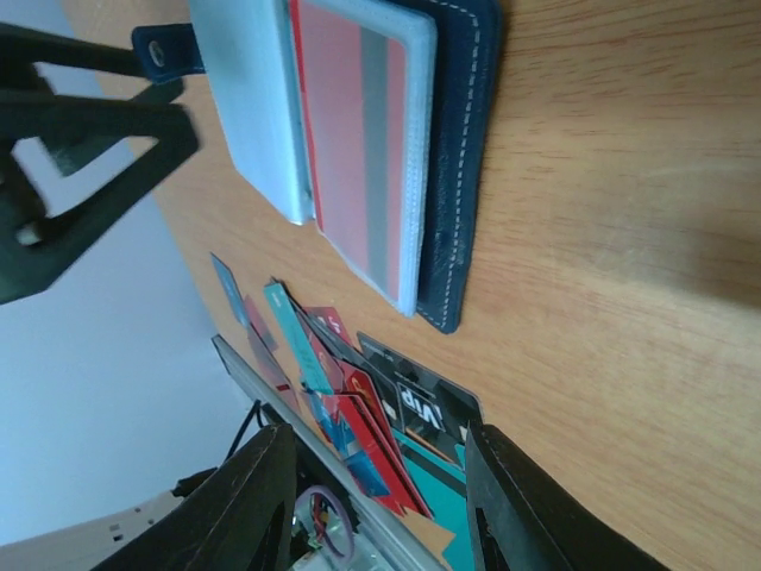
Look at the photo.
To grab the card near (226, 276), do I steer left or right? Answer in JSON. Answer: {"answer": "left"}
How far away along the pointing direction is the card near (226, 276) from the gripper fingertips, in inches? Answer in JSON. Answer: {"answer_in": 12.8}
